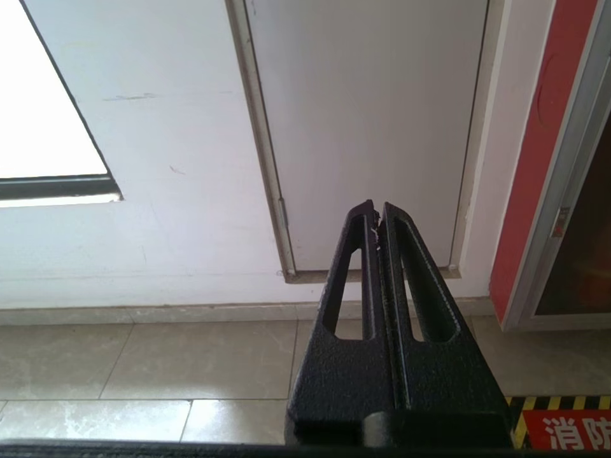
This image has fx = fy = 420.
farther one between the tiled floor near column 124, row 362 and the point at column 537, row 374: The tiled floor near column 124, row 362
the point at column 459, row 185 to the point at column 221, row 119 dist: 0.651 metres
range the tiled floor near column 124, row 362 to the point at column 306, row 189: 0.873 metres
the point at column 255, row 259 camera range: 1.330 metres
est. distance the point at column 537, row 374 to the point at column 255, row 259: 0.937 metres
distance from camera to the point at column 221, row 119: 1.026 metres
depth reading for the point at column 459, row 185: 1.115 metres
the point at column 379, row 158 distance from viewpoint: 1.085 metres
